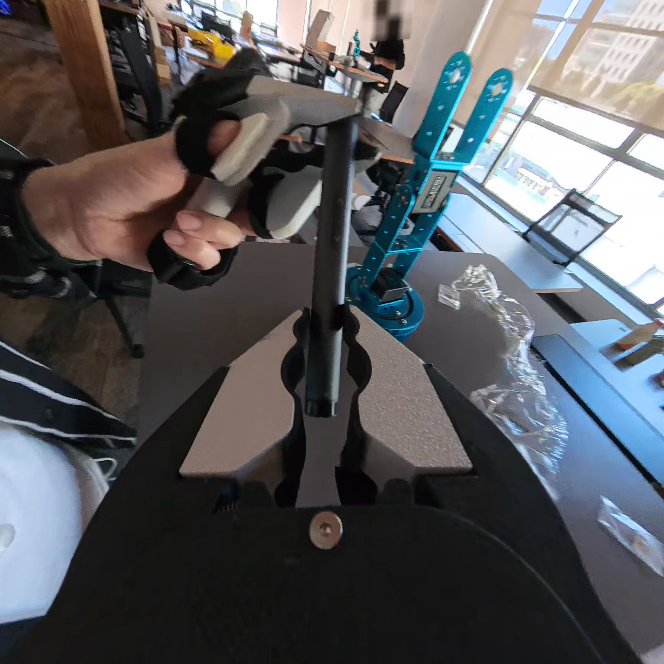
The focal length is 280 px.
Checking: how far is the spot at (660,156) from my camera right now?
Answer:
About 246.0cm.
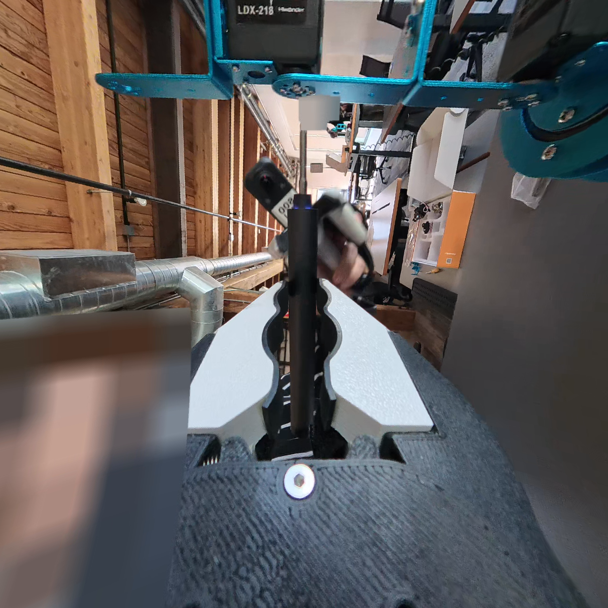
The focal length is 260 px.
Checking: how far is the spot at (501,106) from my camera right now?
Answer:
About 12.3cm.
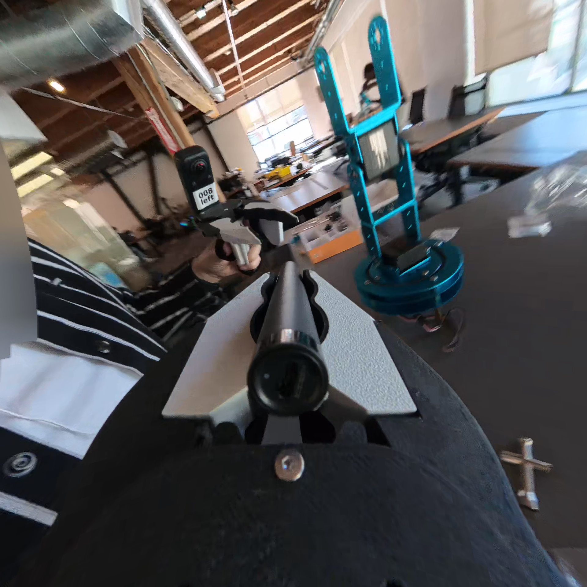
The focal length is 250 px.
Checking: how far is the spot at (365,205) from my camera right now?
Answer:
About 25.2cm.
